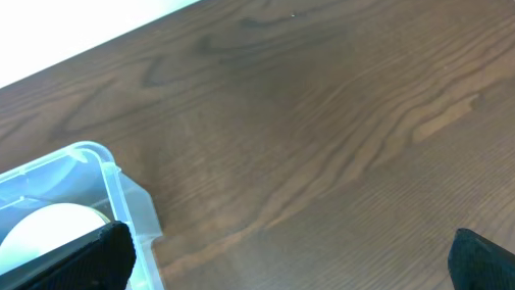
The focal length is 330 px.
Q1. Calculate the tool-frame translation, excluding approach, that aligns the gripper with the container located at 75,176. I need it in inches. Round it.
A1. 8 inches to the left / 4 inches down

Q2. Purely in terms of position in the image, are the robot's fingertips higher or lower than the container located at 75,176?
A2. lower

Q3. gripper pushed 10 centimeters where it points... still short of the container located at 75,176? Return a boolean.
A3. true

